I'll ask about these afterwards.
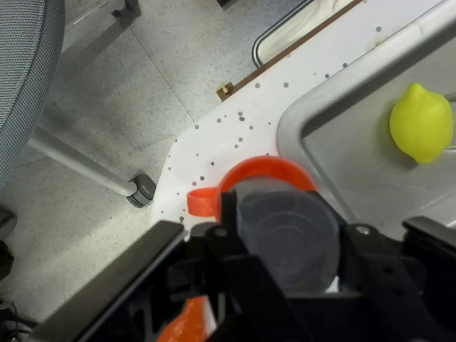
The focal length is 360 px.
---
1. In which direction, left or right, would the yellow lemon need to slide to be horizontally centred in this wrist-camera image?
left
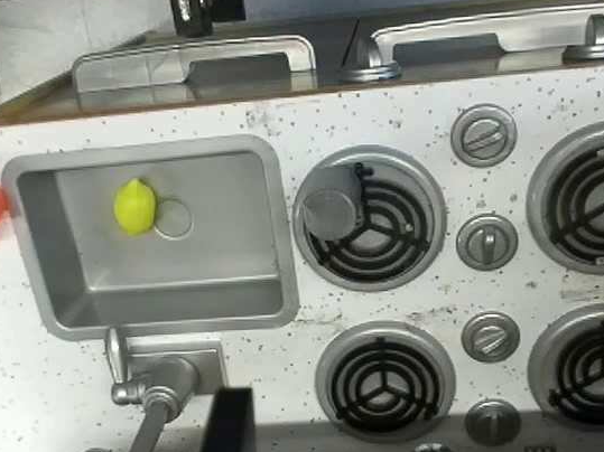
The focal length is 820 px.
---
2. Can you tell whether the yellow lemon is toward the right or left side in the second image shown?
left
